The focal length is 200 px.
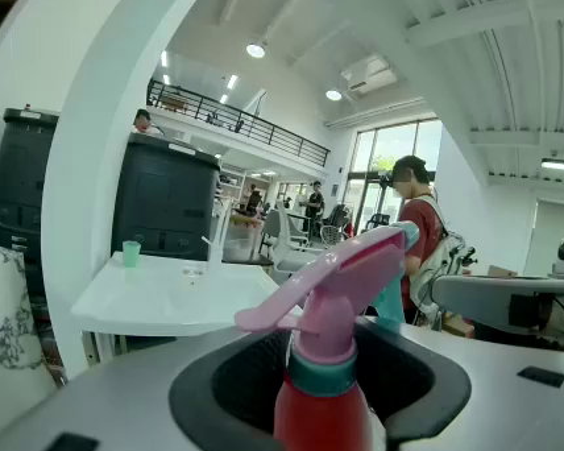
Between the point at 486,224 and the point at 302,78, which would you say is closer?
the point at 486,224

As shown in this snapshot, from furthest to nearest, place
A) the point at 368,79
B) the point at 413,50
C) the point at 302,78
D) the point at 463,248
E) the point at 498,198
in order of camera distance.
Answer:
1. the point at 302,78
2. the point at 368,79
3. the point at 498,198
4. the point at 413,50
5. the point at 463,248

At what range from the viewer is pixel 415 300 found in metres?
0.786

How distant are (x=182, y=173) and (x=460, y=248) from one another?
4.647 feet

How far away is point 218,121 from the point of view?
577.5 centimetres

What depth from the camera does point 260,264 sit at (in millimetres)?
1414

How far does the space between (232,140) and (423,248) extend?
6.073 meters

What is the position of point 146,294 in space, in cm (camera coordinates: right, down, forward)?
(-48.1, 23.9, 63.6)

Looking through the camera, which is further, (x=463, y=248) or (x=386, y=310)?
(x=463, y=248)

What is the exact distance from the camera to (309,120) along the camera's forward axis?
668.1 centimetres

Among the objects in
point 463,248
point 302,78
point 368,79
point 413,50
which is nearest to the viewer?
point 463,248

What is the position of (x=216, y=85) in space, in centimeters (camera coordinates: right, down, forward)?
(-210.6, -422.7, 533.7)

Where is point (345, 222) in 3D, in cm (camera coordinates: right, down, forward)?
(190.9, -10.1, 575.9)

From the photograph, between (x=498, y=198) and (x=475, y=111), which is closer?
(x=475, y=111)

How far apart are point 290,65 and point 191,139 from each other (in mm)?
3789

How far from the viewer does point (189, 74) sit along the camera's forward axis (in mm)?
4918

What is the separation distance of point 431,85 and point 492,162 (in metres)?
2.535

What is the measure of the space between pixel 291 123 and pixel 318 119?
1160 millimetres

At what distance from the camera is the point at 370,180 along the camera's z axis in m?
5.784

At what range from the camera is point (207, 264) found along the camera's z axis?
91.9cm

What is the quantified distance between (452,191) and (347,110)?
4541mm

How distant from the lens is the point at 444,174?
3.738 m

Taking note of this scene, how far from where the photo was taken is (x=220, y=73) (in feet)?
16.798
